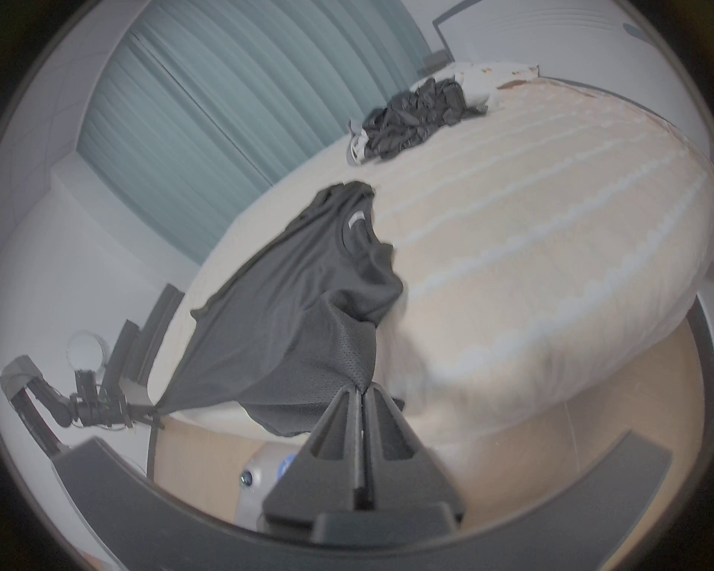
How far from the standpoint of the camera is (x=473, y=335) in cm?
12.8

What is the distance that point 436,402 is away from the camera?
0.404 ft

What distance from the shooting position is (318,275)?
261mm

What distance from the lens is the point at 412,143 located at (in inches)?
15.03

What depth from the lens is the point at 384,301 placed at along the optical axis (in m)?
0.166

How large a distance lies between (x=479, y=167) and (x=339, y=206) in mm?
242

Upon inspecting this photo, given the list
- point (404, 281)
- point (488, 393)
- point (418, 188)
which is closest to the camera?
point (488, 393)

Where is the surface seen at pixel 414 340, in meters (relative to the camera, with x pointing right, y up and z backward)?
(0.047, -0.045, -0.151)

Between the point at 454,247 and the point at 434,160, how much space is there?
231mm

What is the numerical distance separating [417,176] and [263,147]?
5.454 ft

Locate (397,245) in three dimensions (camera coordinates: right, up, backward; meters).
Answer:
(0.050, 0.048, -0.226)

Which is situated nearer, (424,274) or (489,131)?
(424,274)

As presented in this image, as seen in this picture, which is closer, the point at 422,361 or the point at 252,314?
the point at 422,361

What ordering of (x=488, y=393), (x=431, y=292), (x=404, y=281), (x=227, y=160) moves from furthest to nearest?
(x=227, y=160), (x=404, y=281), (x=431, y=292), (x=488, y=393)

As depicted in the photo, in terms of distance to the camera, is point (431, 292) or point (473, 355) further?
point (431, 292)

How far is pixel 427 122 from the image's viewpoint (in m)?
0.373

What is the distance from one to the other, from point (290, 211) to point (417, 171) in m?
0.400

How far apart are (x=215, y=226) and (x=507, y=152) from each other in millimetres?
2483

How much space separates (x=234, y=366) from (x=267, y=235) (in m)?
0.406

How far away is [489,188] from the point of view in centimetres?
19.6

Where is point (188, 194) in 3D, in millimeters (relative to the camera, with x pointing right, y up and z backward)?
(-1740, 944, -1482)

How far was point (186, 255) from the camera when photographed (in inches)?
81.74

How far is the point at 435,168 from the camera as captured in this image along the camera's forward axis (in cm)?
28.3
